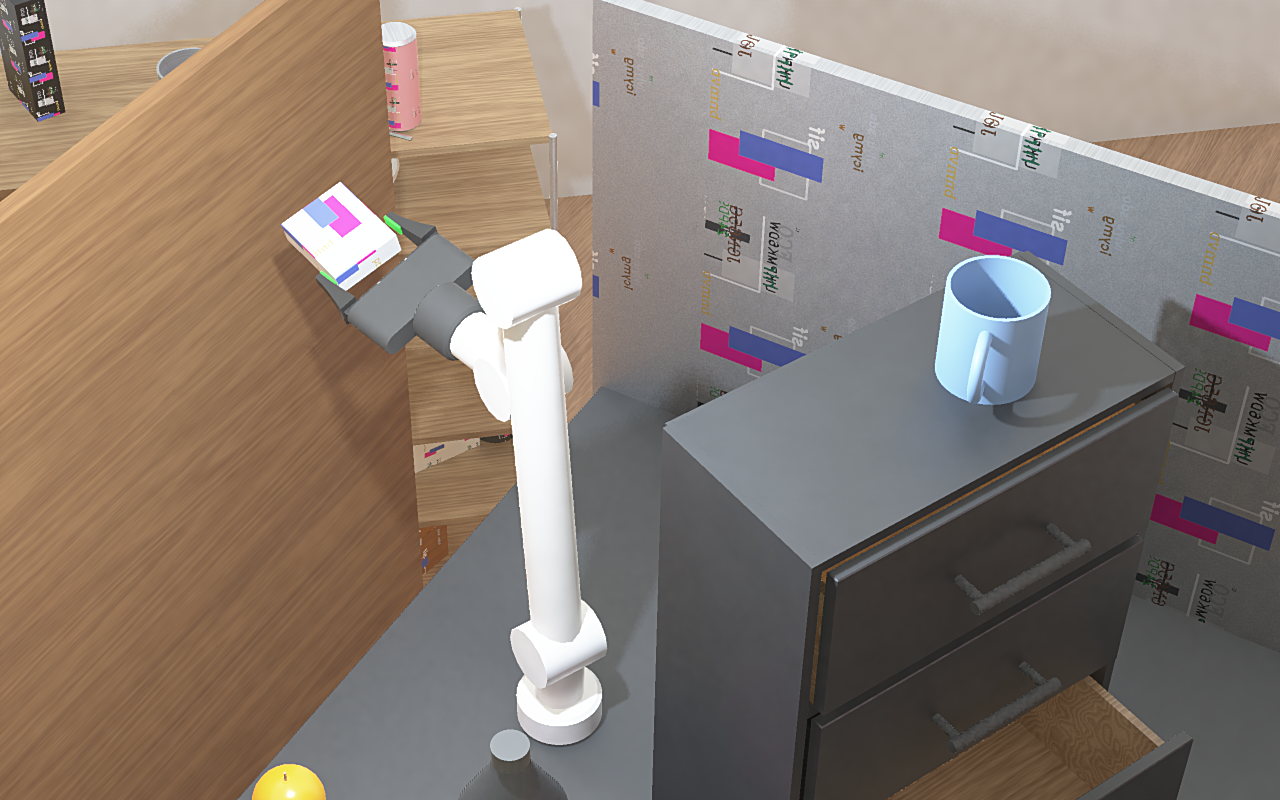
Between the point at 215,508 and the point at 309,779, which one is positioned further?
the point at 215,508

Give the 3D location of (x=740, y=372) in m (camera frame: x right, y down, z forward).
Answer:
(0.105, -0.029, 2.317)

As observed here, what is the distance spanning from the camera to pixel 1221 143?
13.895 feet

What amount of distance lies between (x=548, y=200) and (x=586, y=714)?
2125 mm

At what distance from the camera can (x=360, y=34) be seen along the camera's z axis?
2281mm

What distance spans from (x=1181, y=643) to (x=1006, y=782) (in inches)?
10.51

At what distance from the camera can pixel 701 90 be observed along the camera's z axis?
2.115 meters

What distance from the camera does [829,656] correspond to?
162.4cm

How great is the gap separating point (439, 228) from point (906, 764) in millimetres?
1327

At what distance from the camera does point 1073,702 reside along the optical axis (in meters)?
1.992

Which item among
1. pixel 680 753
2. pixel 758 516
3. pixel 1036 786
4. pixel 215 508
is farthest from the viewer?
pixel 215 508

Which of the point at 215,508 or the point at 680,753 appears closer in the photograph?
the point at 680,753

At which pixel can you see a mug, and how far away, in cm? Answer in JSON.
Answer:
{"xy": [990, 344], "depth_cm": 163.9}

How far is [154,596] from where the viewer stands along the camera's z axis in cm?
230.7

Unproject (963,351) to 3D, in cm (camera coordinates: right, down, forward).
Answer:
(24.2, -3.6, 166.8)

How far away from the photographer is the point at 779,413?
66.19 inches

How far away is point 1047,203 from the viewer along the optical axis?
198.8 cm

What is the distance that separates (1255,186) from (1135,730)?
2.416 m
